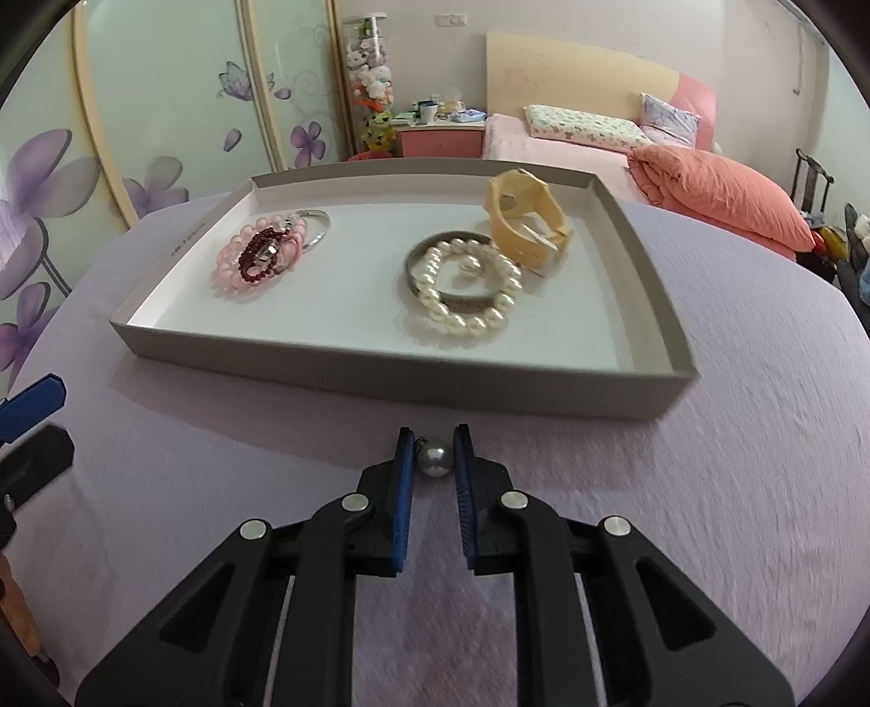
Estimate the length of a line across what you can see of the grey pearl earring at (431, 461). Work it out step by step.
True span ≈ 1.2 cm
Endpoints: (426, 475), (438, 444)
Apparent span = sqrt((438 - 426)^2 + (475 - 444)^2) = 33 px
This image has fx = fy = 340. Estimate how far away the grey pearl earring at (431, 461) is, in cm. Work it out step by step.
Depth = focal length * true span / apparent span = 340 * 1.2 / 33 = 12.4 cm
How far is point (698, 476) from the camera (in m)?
0.107
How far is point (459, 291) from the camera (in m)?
0.183
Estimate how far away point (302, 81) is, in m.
1.170
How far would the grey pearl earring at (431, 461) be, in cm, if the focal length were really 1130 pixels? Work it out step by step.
Depth = focal length * true span / apparent span = 1130 * 1.2 / 33 = 41.1 cm
